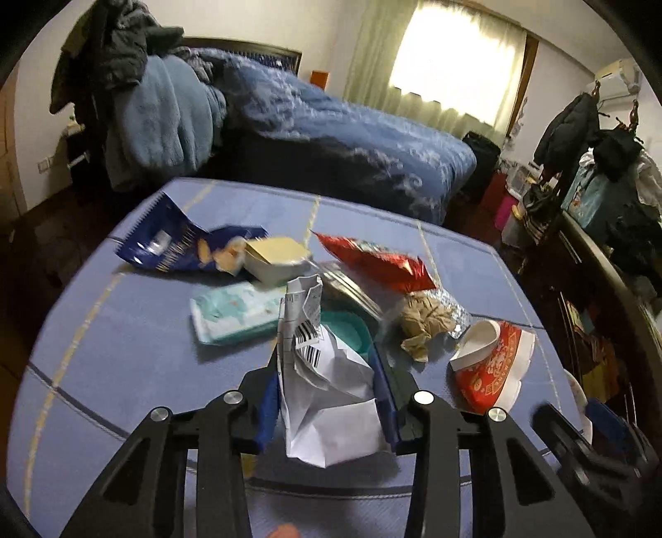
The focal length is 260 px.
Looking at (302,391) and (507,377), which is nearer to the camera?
(302,391)

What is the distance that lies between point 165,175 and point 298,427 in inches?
23.34

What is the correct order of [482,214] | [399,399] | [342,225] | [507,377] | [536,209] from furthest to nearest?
[482,214]
[536,209]
[342,225]
[507,377]
[399,399]

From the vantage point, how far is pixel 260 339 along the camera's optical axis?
17.4 centimetres

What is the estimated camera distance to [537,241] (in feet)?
4.20

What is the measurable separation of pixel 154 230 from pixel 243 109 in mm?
561

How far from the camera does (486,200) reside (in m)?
2.24

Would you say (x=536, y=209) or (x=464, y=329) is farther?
(x=536, y=209)

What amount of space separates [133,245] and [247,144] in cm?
54.5

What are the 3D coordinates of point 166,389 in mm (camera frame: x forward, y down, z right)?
(127, 67, -102)

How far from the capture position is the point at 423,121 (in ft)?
7.82

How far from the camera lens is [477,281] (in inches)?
11.74

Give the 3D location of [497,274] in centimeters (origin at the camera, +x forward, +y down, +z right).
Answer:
(33.1, -1.5, 26.7)

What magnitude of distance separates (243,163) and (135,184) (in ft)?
1.04

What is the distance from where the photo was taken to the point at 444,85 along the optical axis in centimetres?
199.8

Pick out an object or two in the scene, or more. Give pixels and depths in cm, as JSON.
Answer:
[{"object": "cream box", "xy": [277, 256], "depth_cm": 19.5}, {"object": "blue tablecloth", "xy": [124, 331], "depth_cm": 14.4}, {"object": "teal lid", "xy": [348, 331], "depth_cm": 18.2}]

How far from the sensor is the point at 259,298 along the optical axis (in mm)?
183

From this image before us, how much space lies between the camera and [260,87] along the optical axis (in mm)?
539
